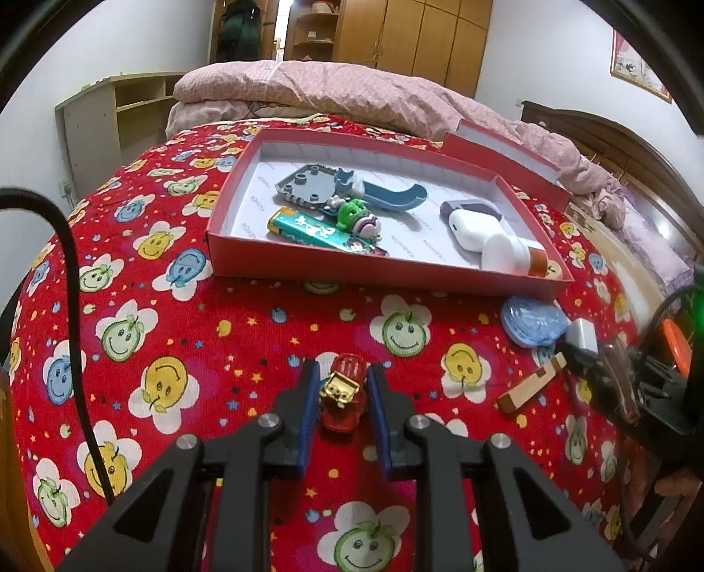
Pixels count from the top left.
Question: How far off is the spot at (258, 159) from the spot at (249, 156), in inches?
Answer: 1.4 in

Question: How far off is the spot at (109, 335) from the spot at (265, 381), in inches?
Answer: 3.9 in

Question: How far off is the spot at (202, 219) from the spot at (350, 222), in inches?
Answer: 4.4 in

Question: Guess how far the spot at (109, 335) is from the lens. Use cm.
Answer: 11.1 cm

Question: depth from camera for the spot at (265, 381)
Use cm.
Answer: 12.0 cm

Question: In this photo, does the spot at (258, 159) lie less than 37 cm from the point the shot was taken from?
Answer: yes

